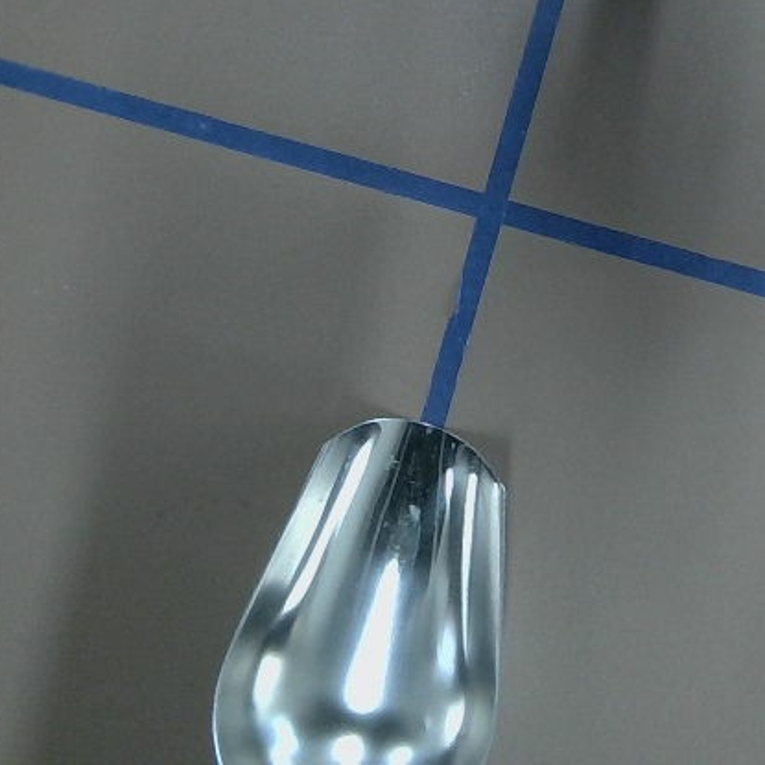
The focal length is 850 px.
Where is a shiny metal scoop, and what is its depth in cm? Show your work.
Location: (362, 662)
Edges: (258, 589), (499, 600)
Apparent span = √((499 - 258)² + (600 - 589)²) = 241 px
Real span ≈ 8.8 cm
Depth = focal length · real span / apparent span = 850 · 8.8 / 241 = 31.0 cm
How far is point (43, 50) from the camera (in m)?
0.331
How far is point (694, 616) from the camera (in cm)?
33.5
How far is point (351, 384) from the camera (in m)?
0.333
